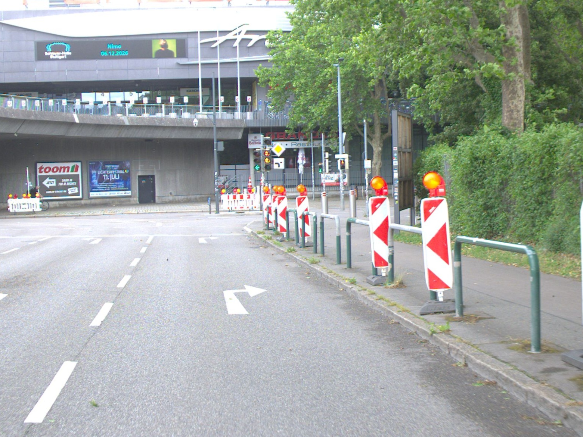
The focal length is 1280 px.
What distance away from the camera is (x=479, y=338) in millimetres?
11846

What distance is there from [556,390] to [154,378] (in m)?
3.40

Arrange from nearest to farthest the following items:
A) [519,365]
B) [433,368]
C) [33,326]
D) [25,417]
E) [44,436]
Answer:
[44,436]
[25,417]
[519,365]
[433,368]
[33,326]

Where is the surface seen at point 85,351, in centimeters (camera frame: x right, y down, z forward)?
(-197, 127, 1227)

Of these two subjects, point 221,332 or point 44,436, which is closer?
point 44,436

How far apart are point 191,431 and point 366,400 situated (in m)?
1.67

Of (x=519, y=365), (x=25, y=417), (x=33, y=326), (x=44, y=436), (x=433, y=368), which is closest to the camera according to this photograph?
(x=44, y=436)

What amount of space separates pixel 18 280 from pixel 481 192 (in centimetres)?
1087

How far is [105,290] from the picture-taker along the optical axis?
64.3 feet

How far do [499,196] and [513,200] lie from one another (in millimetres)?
393

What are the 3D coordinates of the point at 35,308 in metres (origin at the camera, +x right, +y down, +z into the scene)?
(-3.39, 1.18, 16.89)

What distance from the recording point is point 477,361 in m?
10.8

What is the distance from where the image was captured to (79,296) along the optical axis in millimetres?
18766

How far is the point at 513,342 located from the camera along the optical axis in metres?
11.3

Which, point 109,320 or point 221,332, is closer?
point 221,332

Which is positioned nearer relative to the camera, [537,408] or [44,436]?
[44,436]

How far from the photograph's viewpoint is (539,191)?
24.6 m

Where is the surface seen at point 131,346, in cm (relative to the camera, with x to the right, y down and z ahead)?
(-157, 125, 1257)

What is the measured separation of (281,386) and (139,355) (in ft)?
8.19

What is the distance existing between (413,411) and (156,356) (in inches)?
145

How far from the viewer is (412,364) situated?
37.1 ft

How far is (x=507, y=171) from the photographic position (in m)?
26.6

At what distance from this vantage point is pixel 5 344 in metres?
12.8
